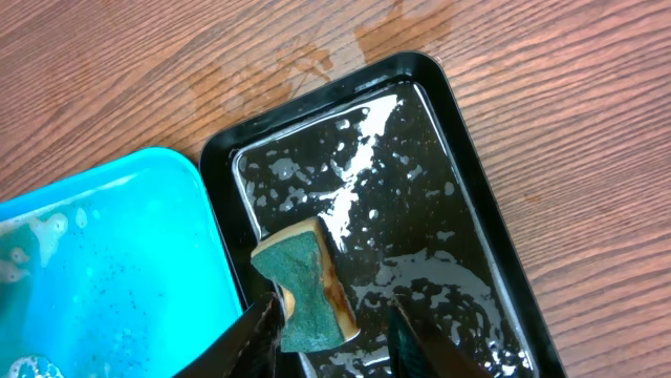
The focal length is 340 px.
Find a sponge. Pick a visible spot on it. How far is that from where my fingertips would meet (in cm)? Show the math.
Where the fingertips would meet: pixel (331, 312), depth ≈ 9.5 cm
Sponge: pixel (289, 256), depth ≈ 25.1 cm
Forward = object depth − fingertip depth = 25.1 − 9.5 = 15.6 cm
Right of the fingertips ≈ -3.1 cm
Down from the fingertips ≈ 1.6 cm
Straight-line distance = √(forward² + right² + down²) = √(15.6² + (-3.1)² + 1.6²) = 16.0 cm
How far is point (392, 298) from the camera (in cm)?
26.5
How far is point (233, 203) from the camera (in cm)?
28.1
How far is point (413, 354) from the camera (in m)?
0.069
